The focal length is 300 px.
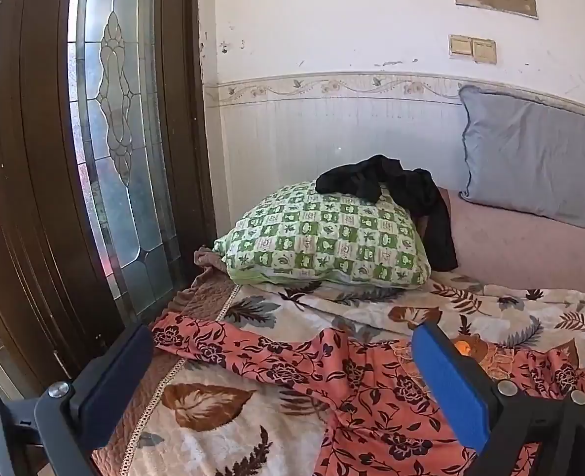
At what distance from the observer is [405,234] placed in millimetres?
704

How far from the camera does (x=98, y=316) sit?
81.0 cm

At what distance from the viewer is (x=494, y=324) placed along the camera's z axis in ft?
1.885

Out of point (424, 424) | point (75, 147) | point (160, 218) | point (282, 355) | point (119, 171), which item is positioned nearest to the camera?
point (424, 424)

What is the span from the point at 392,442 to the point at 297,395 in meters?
0.183

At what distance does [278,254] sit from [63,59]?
0.816m

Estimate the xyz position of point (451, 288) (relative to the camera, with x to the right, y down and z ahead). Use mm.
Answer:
(431, 135, 733)

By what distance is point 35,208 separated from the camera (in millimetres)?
577

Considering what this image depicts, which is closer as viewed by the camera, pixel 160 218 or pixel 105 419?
pixel 105 419

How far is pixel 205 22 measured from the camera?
100.2 cm

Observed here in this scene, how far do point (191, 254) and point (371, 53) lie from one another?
3.507ft

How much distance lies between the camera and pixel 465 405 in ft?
0.222

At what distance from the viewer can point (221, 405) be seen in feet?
1.433

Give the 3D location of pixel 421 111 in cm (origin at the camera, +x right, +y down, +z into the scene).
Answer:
(44.6, -42.9, 90.5)

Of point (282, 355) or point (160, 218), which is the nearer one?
point (282, 355)

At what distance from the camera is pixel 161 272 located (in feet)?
3.579

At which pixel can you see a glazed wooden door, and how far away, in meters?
(51, 144), 0.593 meters

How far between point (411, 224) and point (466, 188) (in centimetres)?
28.1
